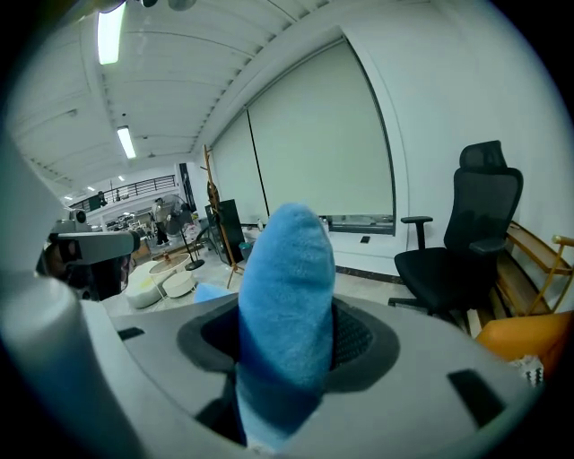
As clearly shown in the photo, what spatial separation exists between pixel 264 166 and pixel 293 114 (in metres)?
0.833

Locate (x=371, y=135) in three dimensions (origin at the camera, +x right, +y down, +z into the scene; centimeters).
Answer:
(75.4, -80.0, 92.9)

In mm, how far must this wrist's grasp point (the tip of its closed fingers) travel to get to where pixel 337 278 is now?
1412

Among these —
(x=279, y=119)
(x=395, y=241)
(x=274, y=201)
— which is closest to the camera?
(x=395, y=241)

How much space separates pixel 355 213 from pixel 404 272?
761 millimetres

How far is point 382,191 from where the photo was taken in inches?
40.66

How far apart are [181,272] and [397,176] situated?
2.668 metres

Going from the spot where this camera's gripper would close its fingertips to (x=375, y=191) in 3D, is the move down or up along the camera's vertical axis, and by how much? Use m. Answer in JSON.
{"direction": "up", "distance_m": 0.380}

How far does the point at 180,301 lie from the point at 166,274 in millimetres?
533

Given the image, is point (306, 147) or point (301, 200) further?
point (301, 200)

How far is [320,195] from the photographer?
1.469m

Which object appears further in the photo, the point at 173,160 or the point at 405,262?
the point at 173,160

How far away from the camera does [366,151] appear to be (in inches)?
39.81

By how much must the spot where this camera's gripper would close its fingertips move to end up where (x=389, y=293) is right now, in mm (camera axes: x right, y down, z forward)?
(898, 512, 813)

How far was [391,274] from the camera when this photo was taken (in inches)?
39.61

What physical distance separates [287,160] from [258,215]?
3.632ft

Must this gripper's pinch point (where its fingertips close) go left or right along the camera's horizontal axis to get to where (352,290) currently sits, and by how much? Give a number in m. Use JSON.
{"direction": "right", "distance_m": 0.619}

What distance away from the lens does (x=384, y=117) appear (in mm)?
699

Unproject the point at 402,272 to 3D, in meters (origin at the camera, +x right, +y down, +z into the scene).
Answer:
(0.688, 0.263, 0.630)

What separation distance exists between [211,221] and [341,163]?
6.772 ft

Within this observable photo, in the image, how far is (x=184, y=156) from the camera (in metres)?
3.183

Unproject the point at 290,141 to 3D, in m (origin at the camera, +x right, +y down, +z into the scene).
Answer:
(0.060, -1.050, 1.485)

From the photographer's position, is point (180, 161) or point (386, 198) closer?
point (386, 198)

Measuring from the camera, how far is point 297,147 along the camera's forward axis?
145.2 cm

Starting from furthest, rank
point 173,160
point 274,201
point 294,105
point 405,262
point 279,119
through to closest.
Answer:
point 173,160 > point 274,201 > point 279,119 > point 294,105 > point 405,262

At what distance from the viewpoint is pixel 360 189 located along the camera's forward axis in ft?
3.818

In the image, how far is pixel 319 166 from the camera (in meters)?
1.358
